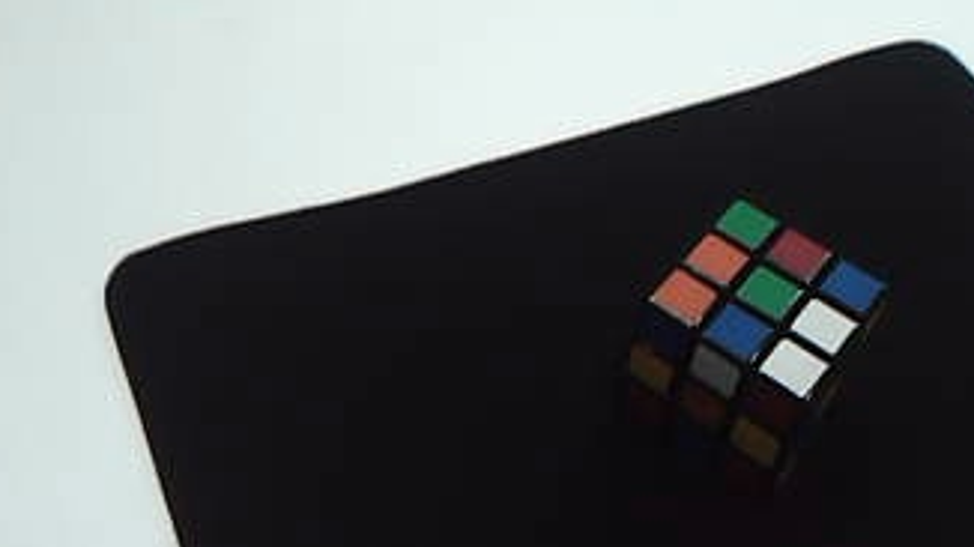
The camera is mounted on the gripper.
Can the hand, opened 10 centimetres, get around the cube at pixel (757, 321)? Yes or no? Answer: yes
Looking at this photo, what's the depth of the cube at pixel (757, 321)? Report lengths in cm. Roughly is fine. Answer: 41 centimetres
